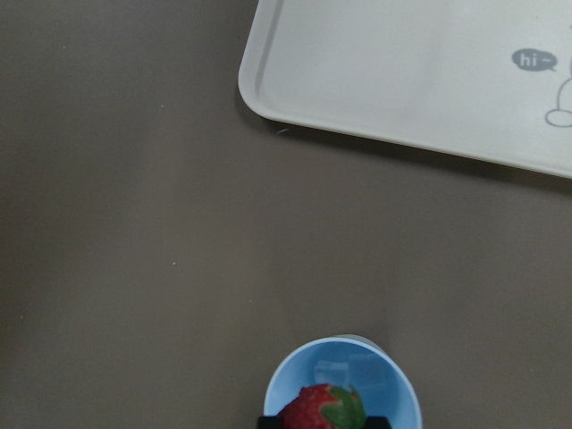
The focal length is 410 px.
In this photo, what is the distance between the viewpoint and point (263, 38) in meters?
0.326

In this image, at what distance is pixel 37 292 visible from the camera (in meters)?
0.343

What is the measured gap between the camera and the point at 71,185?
35.0 centimetres

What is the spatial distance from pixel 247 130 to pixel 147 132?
86 mm

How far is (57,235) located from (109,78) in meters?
0.141

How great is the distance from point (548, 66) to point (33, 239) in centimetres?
41.8

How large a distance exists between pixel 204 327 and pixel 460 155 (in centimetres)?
22.0

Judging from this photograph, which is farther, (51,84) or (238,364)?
(51,84)

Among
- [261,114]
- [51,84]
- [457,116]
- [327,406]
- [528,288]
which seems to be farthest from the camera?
[51,84]

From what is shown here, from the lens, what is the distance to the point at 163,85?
0.344 m

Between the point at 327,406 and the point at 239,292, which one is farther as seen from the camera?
the point at 239,292

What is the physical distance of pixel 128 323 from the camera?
12.67 inches

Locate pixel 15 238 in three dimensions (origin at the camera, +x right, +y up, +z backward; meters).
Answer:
(-0.234, -0.022, -0.355)

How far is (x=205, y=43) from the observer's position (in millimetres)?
341

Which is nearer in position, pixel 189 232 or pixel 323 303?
pixel 323 303

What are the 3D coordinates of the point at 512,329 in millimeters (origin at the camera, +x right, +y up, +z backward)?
(144, -74, -264)

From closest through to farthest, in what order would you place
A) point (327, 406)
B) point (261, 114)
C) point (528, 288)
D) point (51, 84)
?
point (327, 406)
point (528, 288)
point (261, 114)
point (51, 84)

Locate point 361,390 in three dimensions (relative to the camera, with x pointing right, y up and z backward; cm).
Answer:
(4.9, -11.7, -27.2)

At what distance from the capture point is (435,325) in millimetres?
274

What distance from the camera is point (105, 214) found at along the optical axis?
33.9cm

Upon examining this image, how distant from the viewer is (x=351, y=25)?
0.314 m

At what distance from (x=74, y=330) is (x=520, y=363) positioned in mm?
326

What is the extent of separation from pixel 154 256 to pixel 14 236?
135 mm
